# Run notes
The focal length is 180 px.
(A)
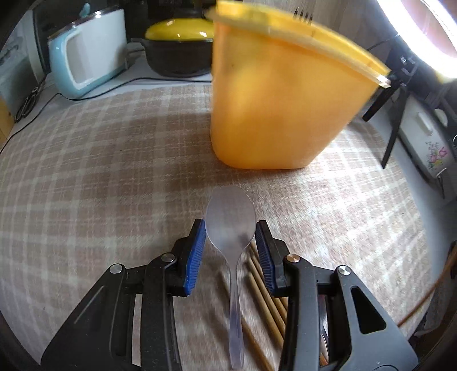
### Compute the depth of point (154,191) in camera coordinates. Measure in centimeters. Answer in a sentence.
It's about 14.9 centimetres away.

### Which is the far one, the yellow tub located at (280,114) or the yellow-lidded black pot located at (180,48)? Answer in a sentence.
The yellow-lidded black pot is farther.

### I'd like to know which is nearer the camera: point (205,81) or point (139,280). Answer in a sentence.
It looks like point (139,280) is nearer.

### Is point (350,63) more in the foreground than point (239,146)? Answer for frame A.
Yes

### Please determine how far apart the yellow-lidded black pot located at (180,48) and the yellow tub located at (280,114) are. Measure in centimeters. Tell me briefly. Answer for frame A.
Straight line: 20.1 centimetres.

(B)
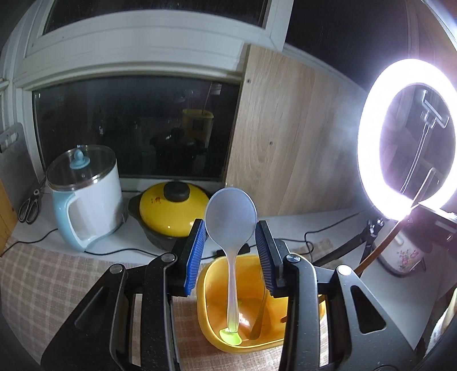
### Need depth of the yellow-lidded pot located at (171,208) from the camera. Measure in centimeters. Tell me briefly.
About 29.2 centimetres.

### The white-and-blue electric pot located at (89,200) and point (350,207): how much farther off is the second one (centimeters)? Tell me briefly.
38.1 centimetres more distance.

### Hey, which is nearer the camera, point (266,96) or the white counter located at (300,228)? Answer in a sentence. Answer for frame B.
It looks like point (266,96) is nearer.

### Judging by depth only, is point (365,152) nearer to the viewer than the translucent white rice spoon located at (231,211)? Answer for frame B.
No

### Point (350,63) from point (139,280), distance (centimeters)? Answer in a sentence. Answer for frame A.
The distance is about 15.5 centimetres.

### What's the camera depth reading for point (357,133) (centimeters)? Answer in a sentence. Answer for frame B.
Its depth is about 43.1 centimetres.

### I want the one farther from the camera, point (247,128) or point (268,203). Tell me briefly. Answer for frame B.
Point (268,203), by depth.

